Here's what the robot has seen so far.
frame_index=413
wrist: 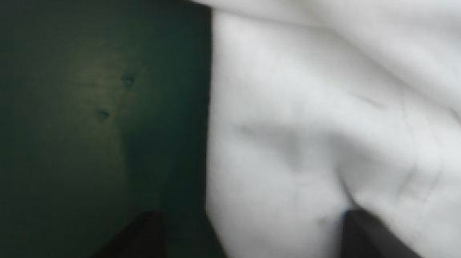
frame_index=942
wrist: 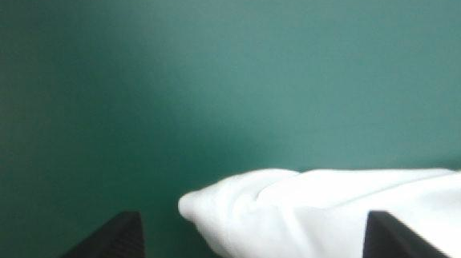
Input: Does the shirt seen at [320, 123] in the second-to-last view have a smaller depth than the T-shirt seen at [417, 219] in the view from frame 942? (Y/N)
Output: Y.
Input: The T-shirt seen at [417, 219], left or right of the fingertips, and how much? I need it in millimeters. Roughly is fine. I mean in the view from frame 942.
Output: Right by 69 mm.
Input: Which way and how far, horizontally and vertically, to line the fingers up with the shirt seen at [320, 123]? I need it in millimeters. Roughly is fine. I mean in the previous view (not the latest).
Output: Right by 17 mm and up by 37 mm.
